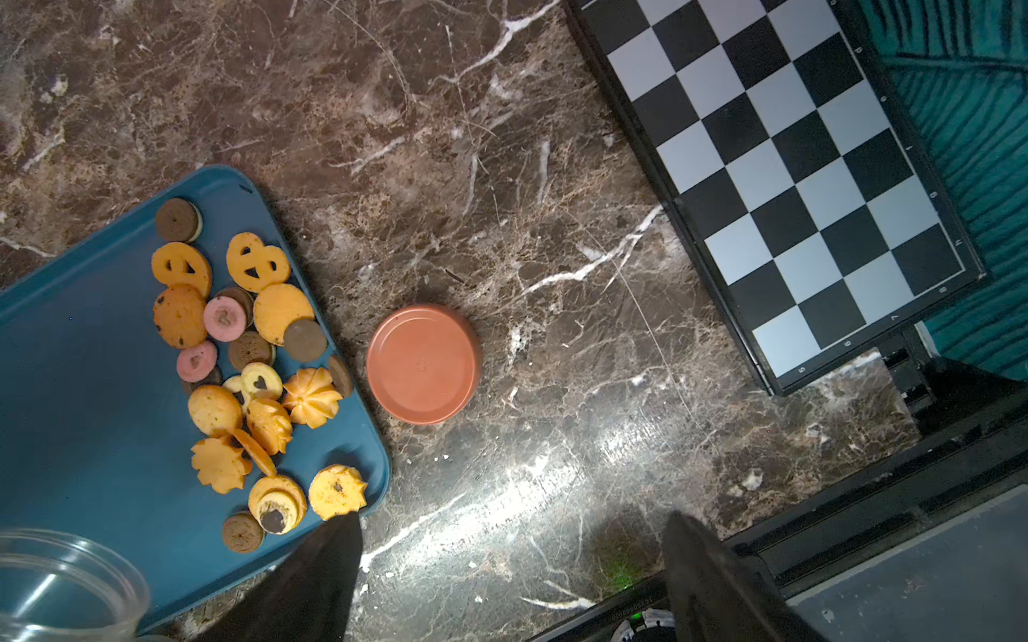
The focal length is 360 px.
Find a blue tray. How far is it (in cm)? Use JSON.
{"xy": [98, 431], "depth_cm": 28.6}
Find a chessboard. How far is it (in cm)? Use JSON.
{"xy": [751, 97], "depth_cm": 22.8}
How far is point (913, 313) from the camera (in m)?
0.228
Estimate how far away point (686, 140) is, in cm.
23.2
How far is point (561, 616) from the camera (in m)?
0.279
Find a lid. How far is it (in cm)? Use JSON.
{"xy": [423, 353], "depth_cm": 25.6}
